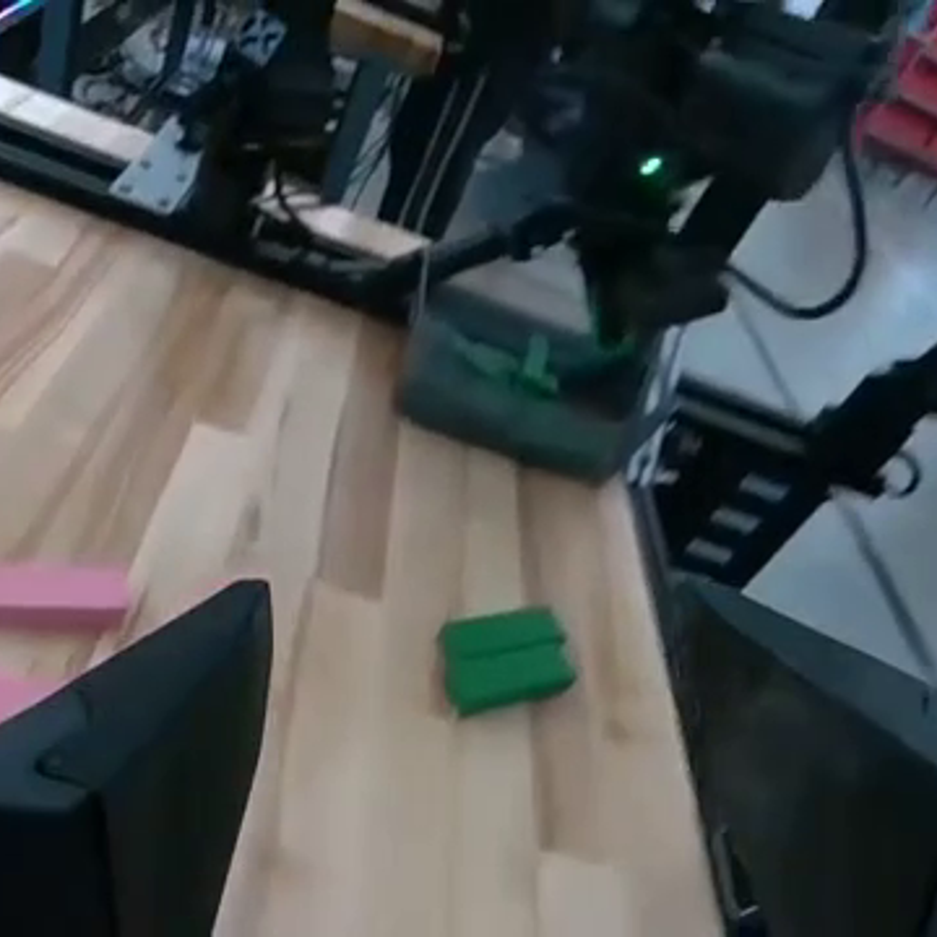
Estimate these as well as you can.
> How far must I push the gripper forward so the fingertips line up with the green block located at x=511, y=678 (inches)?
11.3
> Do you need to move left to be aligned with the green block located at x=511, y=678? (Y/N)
N.
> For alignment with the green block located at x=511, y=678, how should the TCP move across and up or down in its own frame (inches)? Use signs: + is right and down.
(1.8, 7.8)
